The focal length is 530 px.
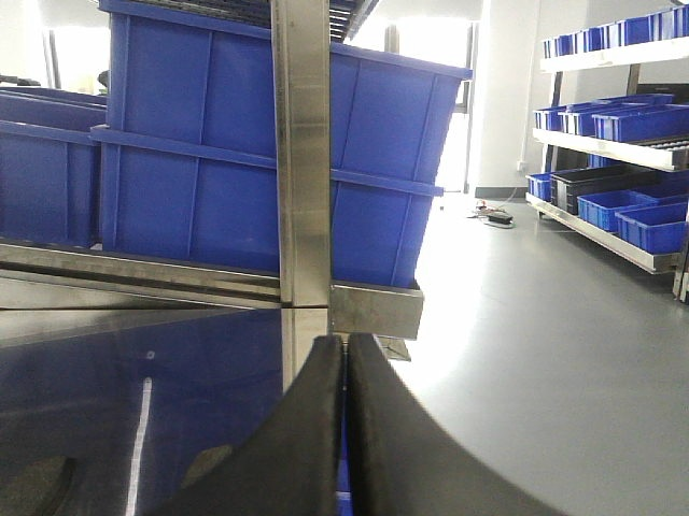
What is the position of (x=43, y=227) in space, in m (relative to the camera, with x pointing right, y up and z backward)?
(-0.432, 0.020, -0.769)

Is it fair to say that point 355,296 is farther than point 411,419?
Yes

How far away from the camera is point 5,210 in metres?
0.76

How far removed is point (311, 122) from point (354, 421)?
54.8 cm

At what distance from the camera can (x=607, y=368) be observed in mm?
2305

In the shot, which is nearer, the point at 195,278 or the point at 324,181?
the point at 324,181

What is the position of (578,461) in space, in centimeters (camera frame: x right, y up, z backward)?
(76.6, -72.3, -174.7)

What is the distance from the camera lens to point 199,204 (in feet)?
2.37

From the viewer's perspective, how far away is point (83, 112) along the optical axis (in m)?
1.02

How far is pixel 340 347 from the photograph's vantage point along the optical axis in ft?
0.38

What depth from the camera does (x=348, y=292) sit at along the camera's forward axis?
0.72 meters

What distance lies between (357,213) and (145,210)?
0.29 metres

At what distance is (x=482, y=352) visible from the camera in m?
2.45

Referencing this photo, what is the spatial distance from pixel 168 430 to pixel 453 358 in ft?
6.94

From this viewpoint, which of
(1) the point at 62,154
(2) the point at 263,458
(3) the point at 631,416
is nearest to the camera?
(2) the point at 263,458

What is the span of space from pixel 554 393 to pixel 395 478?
2.29m

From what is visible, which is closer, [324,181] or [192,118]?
[324,181]

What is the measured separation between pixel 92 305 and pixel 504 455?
1.54m

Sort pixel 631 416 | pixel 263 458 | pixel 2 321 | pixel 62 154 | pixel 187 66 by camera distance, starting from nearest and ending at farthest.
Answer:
pixel 263 458
pixel 2 321
pixel 187 66
pixel 62 154
pixel 631 416

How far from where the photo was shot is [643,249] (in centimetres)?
314.9

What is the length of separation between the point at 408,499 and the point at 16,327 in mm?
662

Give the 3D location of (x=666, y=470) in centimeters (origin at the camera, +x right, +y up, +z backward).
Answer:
(102.9, -73.3, -169.9)

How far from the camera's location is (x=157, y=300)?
66.4 centimetres
